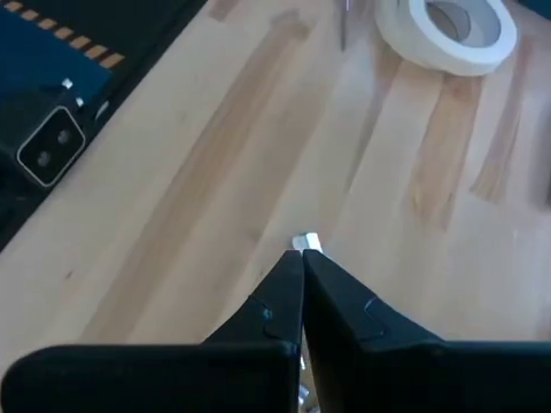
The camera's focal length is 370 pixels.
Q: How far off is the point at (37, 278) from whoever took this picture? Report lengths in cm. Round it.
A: 23 centimetres
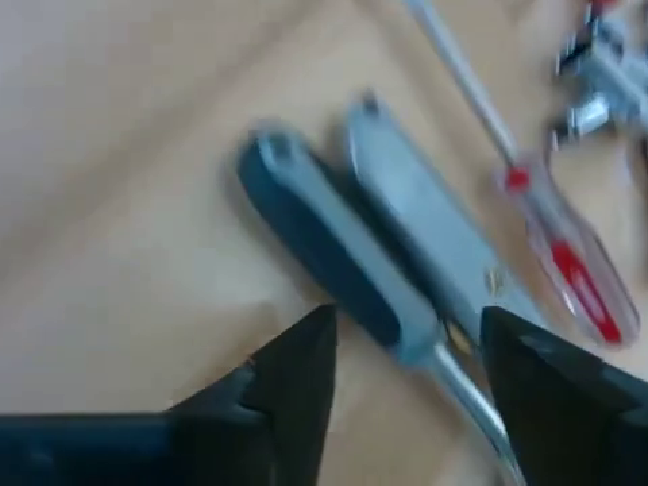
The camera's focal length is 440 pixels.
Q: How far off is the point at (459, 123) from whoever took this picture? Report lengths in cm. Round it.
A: 17 centimetres
